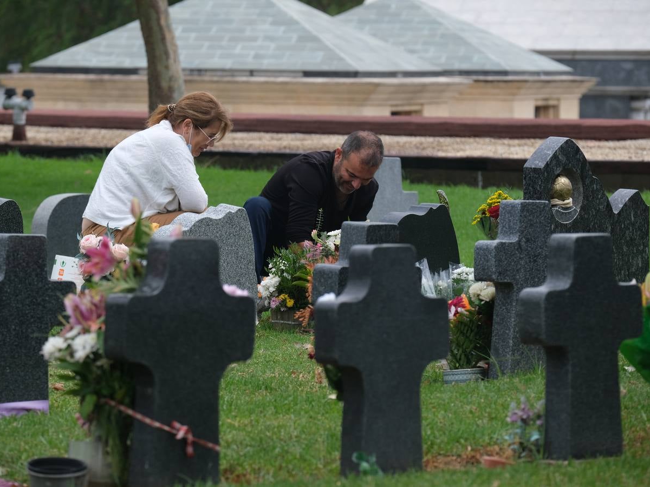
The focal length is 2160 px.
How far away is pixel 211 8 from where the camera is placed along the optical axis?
154 ft

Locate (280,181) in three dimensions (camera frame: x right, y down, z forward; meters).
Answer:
(-0.30, -0.42, 14.54)

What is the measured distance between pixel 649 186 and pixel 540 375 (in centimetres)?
1612

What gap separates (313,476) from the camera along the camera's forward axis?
300 inches

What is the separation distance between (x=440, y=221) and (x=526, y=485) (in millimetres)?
6887

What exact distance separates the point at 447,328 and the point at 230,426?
1589 millimetres

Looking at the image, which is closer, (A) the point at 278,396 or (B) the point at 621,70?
(A) the point at 278,396

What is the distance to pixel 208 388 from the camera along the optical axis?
7.19 m

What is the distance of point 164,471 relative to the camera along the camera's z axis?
7.05m

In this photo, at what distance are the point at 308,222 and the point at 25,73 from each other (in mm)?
30955

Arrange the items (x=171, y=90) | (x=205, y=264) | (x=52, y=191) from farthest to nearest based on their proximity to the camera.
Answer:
(x=171, y=90) > (x=52, y=191) > (x=205, y=264)

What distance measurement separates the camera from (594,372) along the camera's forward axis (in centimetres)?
790

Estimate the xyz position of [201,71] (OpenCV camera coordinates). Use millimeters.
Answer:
(-2359, -3289, 41076)

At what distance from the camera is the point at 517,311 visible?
34.9ft

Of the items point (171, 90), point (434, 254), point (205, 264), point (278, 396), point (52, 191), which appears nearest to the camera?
point (205, 264)

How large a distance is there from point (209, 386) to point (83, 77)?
35095 millimetres

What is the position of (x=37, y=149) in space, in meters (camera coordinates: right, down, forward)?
(-4.45, -1.45, 33.33)

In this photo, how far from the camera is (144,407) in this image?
7054 mm

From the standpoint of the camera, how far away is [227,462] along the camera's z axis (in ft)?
26.1

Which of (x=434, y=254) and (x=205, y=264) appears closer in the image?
(x=205, y=264)

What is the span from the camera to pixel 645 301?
8688mm

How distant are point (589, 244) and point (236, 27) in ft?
123
